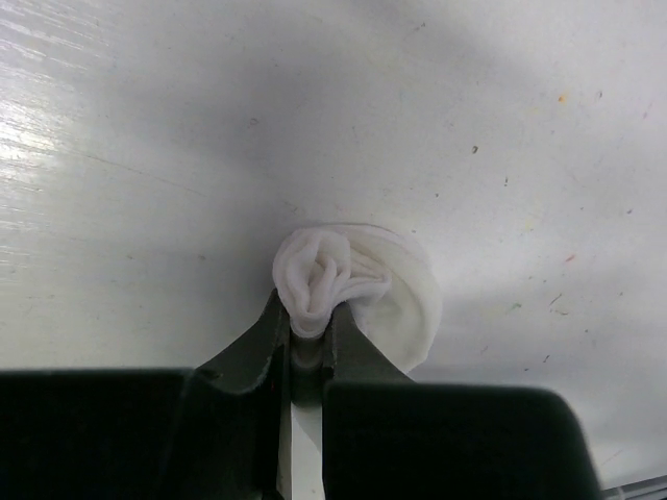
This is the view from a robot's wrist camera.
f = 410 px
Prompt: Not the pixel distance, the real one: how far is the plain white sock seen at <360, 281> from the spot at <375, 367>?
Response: Around 7.3cm.

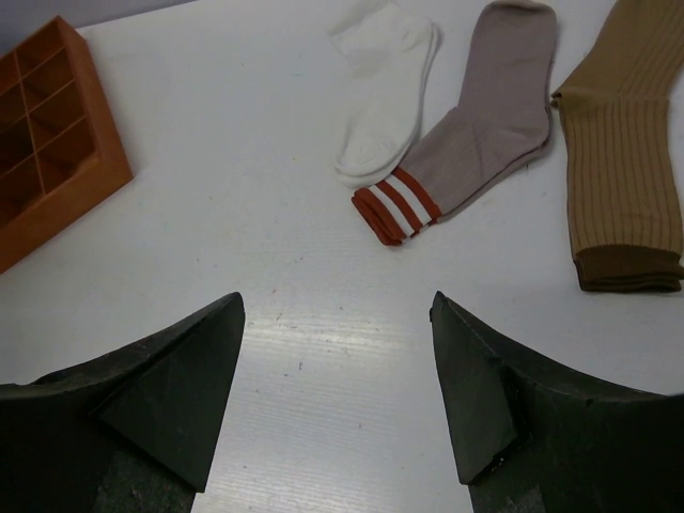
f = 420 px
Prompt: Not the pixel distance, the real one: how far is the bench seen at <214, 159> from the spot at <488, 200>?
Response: Around 31.7cm.

